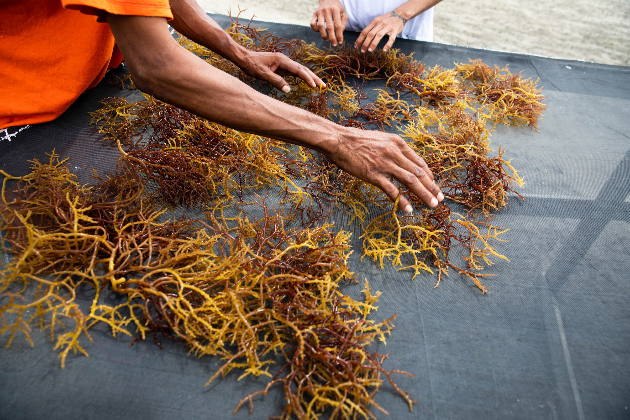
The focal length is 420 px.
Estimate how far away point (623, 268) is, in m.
0.607
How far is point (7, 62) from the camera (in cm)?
64.7
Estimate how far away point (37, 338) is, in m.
0.484
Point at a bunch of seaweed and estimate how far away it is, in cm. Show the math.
Pixel: (503, 94)
Endpoints: (455, 65), (539, 116)
Apparent size = sqrt((539 - 455)**2 + (116 - 65)**2) = 98 px
True size ~ 20.0 cm
Distance from the camera = focal length * true size / apparent size = 420 * 20.0 / 98 = 85.7 cm
